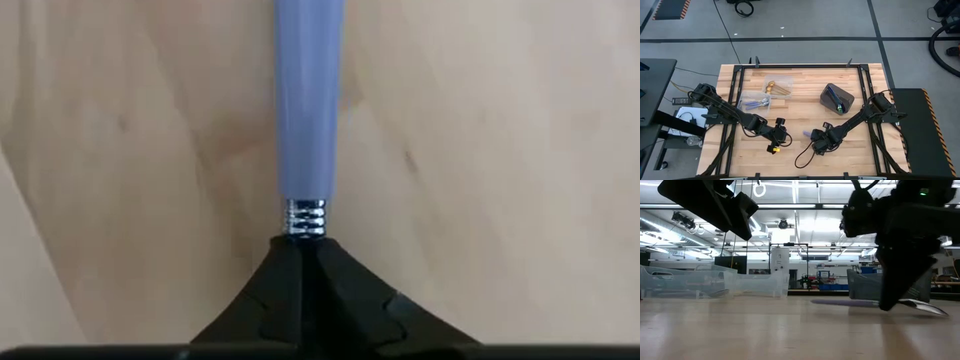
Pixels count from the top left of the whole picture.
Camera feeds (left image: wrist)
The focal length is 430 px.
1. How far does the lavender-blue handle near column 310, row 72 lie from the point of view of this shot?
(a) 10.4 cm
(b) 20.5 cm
(a) 10.4 cm
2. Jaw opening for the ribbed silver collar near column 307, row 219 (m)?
0.010 m
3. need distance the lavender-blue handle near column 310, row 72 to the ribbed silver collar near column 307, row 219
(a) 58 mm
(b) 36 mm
(b) 36 mm
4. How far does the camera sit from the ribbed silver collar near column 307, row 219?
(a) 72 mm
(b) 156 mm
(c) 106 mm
(c) 106 mm
